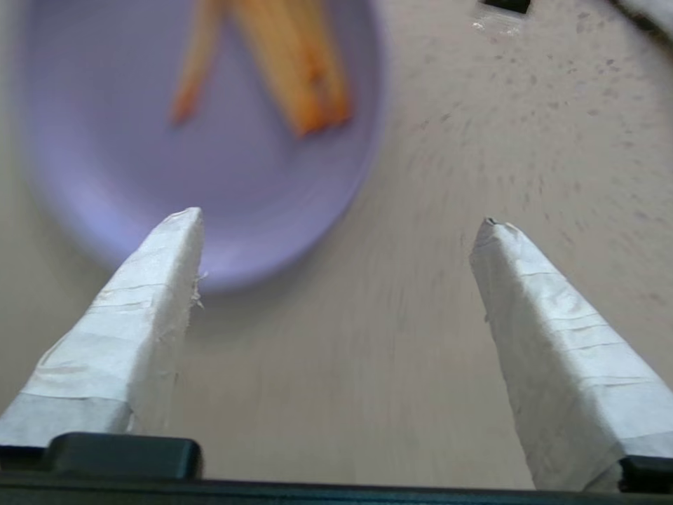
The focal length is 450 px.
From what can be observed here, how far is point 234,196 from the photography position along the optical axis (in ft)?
0.866

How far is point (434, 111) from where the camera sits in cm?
23.3

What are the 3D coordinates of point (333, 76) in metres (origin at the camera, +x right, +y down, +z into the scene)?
(-0.002, -0.091, 0.235)

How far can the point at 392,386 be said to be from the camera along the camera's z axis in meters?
0.270

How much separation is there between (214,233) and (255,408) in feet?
0.377

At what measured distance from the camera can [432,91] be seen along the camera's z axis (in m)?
0.231

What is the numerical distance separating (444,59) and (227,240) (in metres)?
0.150

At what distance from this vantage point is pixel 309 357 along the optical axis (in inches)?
10.73

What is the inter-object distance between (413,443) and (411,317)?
0.081 m

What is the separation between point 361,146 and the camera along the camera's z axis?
0.238m

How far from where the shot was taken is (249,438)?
290 millimetres

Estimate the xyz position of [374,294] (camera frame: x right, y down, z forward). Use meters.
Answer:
(0.021, 0.024, 0.259)

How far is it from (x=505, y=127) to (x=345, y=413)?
0.606 ft

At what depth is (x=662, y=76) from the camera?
0.712ft

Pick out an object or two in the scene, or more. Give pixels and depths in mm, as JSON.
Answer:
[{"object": "plate", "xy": [140, 154], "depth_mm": 268}]
